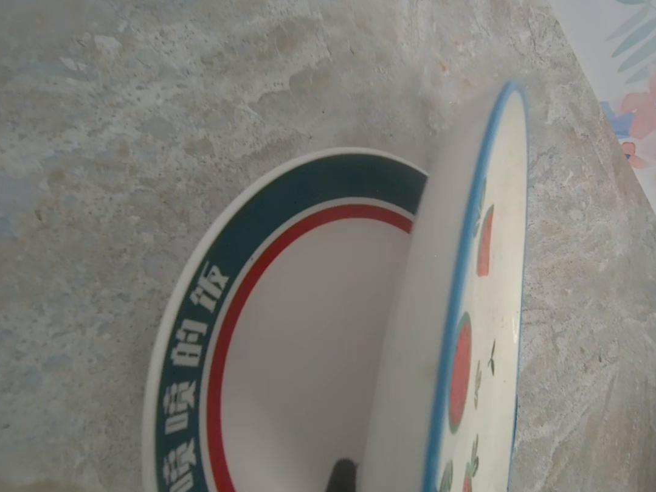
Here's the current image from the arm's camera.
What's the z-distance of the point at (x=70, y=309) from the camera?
15.3 cm.
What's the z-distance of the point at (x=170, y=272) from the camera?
17.1 cm.
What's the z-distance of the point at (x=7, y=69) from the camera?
15.8 cm.
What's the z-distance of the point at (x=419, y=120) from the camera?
25.7 cm.
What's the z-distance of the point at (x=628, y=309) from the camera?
36.3 cm.
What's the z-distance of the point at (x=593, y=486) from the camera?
28.7 cm.
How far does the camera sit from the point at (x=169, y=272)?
17.0 cm.
